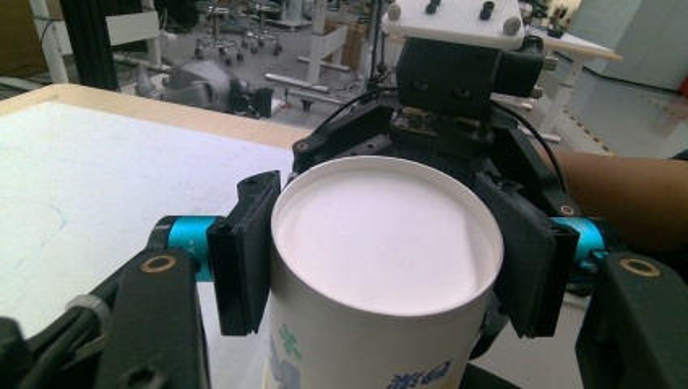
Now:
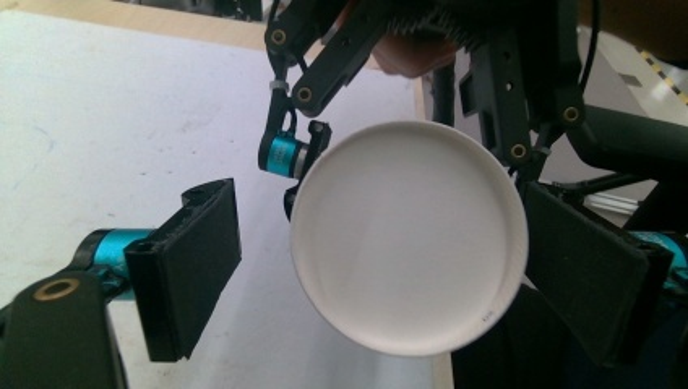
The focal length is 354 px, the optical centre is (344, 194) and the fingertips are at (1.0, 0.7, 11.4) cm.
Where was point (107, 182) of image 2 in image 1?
[111, 263]
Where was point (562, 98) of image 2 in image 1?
[552, 198]
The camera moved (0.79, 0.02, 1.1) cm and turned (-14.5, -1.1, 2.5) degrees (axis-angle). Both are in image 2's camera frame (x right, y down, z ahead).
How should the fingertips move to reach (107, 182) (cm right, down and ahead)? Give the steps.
Match in image 1: (111, 263)
Lens distortion: small
Without the rotation = (111, 263) rotated by (14.5, 1.1, -2.5) degrees = (126, 182)
Disparity in x = 126 − 107 = 19 px
Pixels from centre = 126 − 344 = -218 px
Depth = (focal length × move right − pixels from centre × move ahead) ÷ disparity = (354 × 0.79 − (-218) × 1.1) ÷ 19 = (279.66 − (-239.8)) ÷ 19 = 519.46 ÷ 19 = 27.3 cm
Right of the camera ≈ -18.4 cm
Down from the camera ≈ -0.9 cm
Offset = (right, down, depth) − fingertips = (-18.4, -0.9, 27.3) − (1.0, 0.7, 11.4) = (-19.4, -1.6, 15.9) cm
Would the fingertips close on that exact spot? no
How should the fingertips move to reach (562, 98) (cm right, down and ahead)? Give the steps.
Match in image 1: (552, 198)
Lens distortion: small
Without the rotation = (552, 198) rotated by (14.5, 1.1, -2.5) degrees = (566, 96)
Disparity in x = 566 − 562 = 4 px, too small to triangulate
Estimated depth ≈ 12.7 cm
Right of the camera = (x − centre x) × depth ÷ focal length = (562 − 344) × 12.7 ÷ 354 = 7.8 cm
Down from the camera = (y − centre y) × depth ÷ focal length = (98 − 194) × 12.7 ÷ 354 = -3.4 cm
Offset = (right, down, depth) − fingertips = (7.8, -3.4, 12.7) − (1.0, 0.7, 11.4) = (6.8, -4.1, 1.3) cm
Would the fingertips close on that exact spot? no
